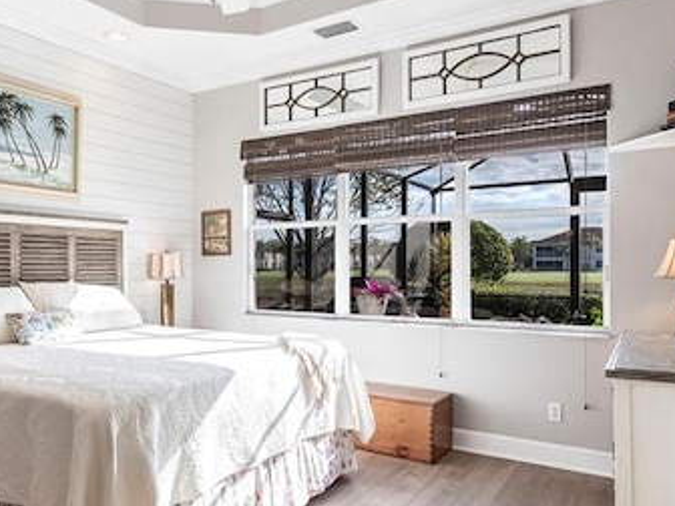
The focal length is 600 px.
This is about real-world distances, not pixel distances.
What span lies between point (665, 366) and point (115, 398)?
199cm

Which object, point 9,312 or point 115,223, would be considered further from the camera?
point 115,223

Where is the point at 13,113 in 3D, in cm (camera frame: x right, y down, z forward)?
(-223, -96, 387)

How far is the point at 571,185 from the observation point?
13.6 feet

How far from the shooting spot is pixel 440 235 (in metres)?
4.56

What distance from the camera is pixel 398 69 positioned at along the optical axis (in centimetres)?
458

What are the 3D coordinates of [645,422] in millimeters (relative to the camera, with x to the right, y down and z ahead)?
(1047, 591, 2276)

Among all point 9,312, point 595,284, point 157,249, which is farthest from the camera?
point 157,249

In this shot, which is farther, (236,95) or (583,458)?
(236,95)

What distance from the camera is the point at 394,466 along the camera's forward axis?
3.89m

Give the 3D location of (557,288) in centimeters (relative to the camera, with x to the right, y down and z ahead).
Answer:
(140, 23, 422)

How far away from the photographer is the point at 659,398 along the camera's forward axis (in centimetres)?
227

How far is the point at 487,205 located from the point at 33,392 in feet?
10.6

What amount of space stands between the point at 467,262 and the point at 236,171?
7.08 ft

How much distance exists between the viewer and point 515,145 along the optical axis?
13.6ft

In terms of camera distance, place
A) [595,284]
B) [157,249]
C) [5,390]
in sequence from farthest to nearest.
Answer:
[157,249] > [595,284] > [5,390]

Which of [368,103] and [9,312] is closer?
[9,312]

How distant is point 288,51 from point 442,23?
1213mm

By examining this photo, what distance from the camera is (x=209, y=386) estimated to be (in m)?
2.46

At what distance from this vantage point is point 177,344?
3.41 metres

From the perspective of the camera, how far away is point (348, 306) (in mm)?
4896

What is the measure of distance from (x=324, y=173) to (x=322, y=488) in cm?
250

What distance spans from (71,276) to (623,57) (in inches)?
152
